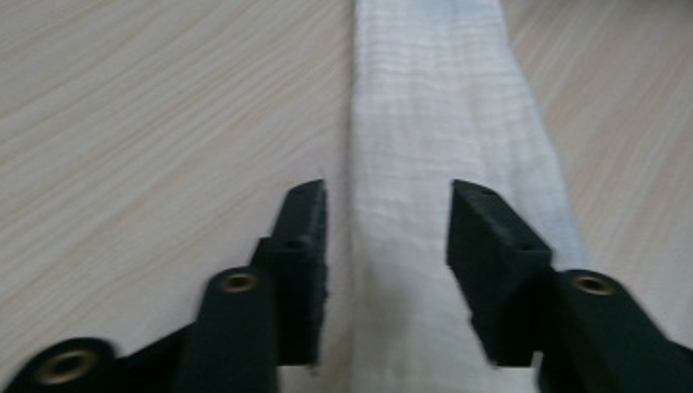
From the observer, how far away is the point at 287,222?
8.5 centimetres

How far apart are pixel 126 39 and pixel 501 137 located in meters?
0.19

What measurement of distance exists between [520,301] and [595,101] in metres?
0.16

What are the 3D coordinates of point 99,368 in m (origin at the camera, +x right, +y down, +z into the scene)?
(-0.033, 0.023, 0.055)

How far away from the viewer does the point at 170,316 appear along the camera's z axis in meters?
0.14

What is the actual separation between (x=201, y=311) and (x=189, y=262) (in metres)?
0.10

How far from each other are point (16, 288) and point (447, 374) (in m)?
0.15

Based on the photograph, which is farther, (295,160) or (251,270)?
(295,160)

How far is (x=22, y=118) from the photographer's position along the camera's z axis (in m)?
0.18

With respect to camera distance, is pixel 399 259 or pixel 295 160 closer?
pixel 399 259

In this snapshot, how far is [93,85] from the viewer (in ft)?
0.63

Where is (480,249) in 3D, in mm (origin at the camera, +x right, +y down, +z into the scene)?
(27, 11, 83)

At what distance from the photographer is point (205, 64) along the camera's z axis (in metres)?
0.20

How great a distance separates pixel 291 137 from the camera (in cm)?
17.9

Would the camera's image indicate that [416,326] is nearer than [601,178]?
Yes

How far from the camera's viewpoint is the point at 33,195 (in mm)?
163

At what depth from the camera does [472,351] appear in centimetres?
13.8

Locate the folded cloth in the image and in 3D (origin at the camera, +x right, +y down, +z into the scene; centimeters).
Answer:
(443, 151), at (4.1, -1.9, 17.7)
